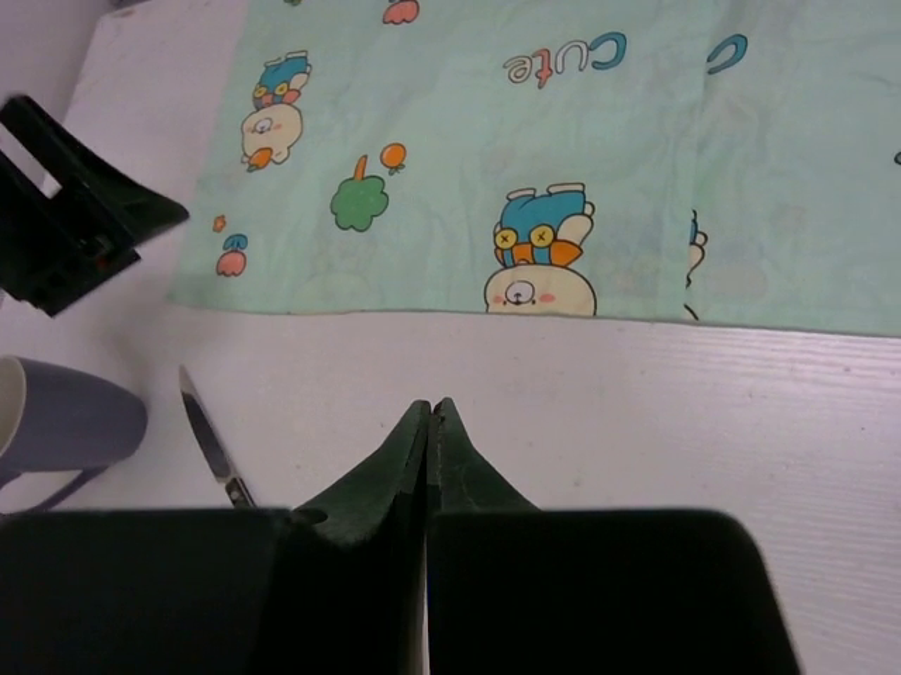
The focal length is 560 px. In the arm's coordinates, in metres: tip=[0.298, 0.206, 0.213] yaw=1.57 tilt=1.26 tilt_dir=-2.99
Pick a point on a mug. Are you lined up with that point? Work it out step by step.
Mug: at (66, 421)
Where the gripper would land if lowered straight down: (589, 481)
Error right in the picture ≈ -0.355 m
Error up in the picture ≈ 0.054 m
Picture right, in the arm's axes = (cos(yaw), sin(yaw)) = (cos(1.57), sin(1.57)) = (0.001, 1.000)
Picture up, in the arm's axes = (-sin(yaw), cos(yaw)) = (-1.000, 0.001)
Move = error right * picture right + error up * picture up = -0.355 * (0.001, 1.000) + 0.054 * (-1.000, 0.001) = (-0.054, -0.355) m
New position = tip + move = (0.298, 0.206) + (-0.054, -0.355) = (0.244, -0.149) m
Distance to move = sqrt((-0.054)^2 + (-0.355)^2) = 0.359 m
Lined up (within 0.02 m)? 0.359 >= 0.02, so no
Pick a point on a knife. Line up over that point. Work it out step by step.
Knife: at (207, 439)
Where the gripper would land if lowered straight down: (589, 481)
Error right in the picture ≈ -0.290 m
Error up in the picture ≈ 0.047 m
Picture right, in the arm's axes = (cos(yaw), sin(yaw)) = (cos(1.57), sin(1.57)) = (0.001, 1.000)
Picture up, in the arm's axes = (-sin(yaw), cos(yaw)) = (-1.000, 0.001)
Move = error right * picture right + error up * picture up = -0.290 * (0.001, 1.000) + 0.047 * (-1.000, 0.001) = (-0.047, -0.290) m
New position = tip + move = (0.298, 0.206) + (-0.047, -0.290) = (0.251, -0.084) m
Distance to move = sqrt((-0.047)^2 + (-0.290)^2) = 0.294 m
Lined up before moving (within 0.02 m)? 0.294 >= 0.02, so no
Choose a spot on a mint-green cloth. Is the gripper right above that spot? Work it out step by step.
Mint-green cloth: at (711, 139)
Where the gripper would land if lowered straight down: (589, 481)
Error right in the picture ≈ 0.092 m
Error up in the picture ≈ 0.187 m
Picture right, in the arm's axes = (cos(yaw), sin(yaw)) = (cos(1.57), sin(1.57)) = (0.001, 1.000)
Picture up, in the arm's axes = (-sin(yaw), cos(yaw)) = (-1.000, 0.001)
Move = error right * picture right + error up * picture up = 0.092 * (0.001, 1.000) + 0.187 * (-1.000, 0.001) = (-0.187, 0.092) m
New position = tip + move = (0.298, 0.206) + (-0.187, 0.092) = (0.111, 0.298) m
Distance to move = sqrt((-0.187)^2 + 0.092^2) = 0.208 m
Lined up (within 0.02 m)? 0.208 >= 0.02, so no
